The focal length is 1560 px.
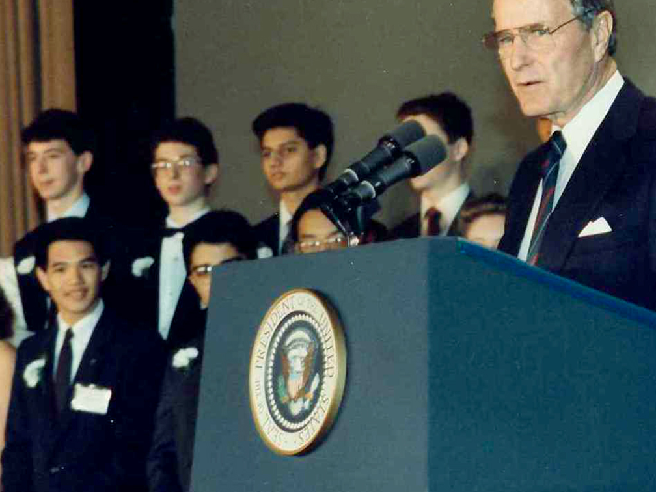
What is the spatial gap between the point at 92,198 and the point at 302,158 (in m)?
1.38

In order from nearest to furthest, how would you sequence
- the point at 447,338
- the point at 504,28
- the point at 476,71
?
the point at 447,338
the point at 504,28
the point at 476,71

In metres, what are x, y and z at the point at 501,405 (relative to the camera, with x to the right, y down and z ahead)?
(0.16, 0.15, 1.46)

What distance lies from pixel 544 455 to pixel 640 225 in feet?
1.90

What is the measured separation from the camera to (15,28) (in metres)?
7.00

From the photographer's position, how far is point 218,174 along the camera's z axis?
5954 millimetres

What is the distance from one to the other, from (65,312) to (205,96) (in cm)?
241

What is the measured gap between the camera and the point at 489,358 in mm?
1464

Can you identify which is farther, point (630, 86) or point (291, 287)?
point (630, 86)

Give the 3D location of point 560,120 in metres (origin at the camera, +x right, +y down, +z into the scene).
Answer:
(0.32, -0.18, 2.17)

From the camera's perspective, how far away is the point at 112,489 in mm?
4366

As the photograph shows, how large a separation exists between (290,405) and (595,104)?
2.67ft

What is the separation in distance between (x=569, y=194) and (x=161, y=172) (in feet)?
10.2

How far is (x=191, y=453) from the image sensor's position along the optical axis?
4.30 m

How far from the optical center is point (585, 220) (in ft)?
6.55

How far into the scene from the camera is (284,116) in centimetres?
505

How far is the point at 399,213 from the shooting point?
601 centimetres

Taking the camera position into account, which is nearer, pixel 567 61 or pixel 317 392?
pixel 317 392

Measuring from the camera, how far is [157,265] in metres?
4.90

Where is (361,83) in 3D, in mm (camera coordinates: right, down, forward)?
(136, -660, 6338)

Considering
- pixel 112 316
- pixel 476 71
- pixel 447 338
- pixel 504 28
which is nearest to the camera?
pixel 447 338

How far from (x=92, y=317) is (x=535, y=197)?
2.55 metres

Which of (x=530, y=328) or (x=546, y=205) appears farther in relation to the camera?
(x=546, y=205)
